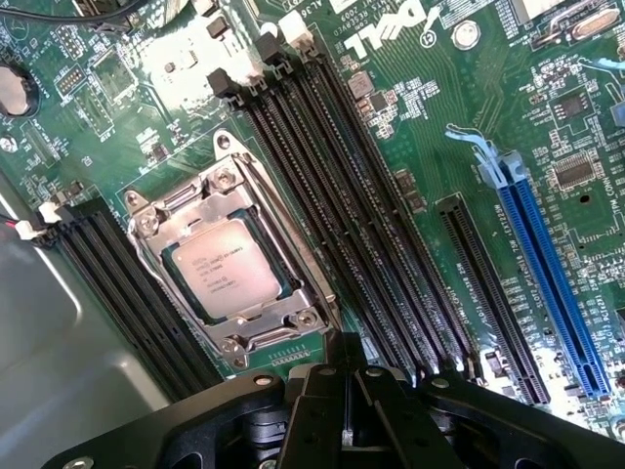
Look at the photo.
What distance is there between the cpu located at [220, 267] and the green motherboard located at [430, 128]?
~10.3 centimetres
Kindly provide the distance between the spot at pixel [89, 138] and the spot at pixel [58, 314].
~9.2 centimetres
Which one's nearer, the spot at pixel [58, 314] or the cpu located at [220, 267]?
the cpu located at [220, 267]
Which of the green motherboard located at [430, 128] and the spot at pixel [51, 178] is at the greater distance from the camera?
the spot at pixel [51, 178]
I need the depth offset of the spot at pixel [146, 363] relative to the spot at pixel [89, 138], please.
~4.2 centimetres
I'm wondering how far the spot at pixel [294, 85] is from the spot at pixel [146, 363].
~17.2 centimetres
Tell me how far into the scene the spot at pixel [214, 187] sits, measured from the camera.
~16.1 centimetres
